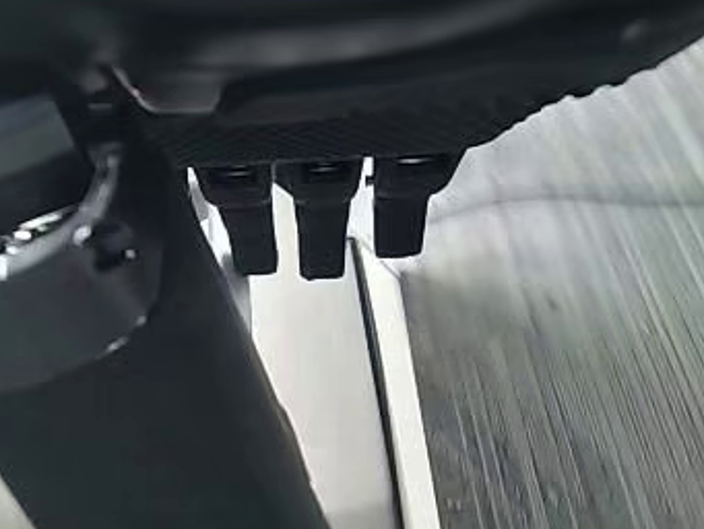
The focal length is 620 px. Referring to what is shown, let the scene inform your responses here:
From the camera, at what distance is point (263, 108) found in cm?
6.3

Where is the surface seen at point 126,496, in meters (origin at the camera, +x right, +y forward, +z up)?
(-0.028, 0.072, -0.029)

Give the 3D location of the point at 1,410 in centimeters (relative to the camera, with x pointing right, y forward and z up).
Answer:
(-3.9, 6.3, -1.6)

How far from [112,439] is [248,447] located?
0.059ft

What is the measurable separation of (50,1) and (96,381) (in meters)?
0.037

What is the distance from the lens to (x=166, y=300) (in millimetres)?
67

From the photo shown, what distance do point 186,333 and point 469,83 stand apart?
39 millimetres

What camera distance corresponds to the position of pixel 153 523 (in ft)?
0.248

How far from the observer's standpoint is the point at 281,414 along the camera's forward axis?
0.092 m

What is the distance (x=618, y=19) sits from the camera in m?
0.058

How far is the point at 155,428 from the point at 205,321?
0.014m

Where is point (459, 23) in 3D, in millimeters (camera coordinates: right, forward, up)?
(8, 55, 19)

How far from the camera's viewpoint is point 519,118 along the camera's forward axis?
7.8 centimetres

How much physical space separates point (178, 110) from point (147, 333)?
0.024 meters

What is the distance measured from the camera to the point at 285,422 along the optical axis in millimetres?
93

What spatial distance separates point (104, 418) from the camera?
6.6 cm

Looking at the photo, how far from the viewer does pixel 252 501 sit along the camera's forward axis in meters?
0.080
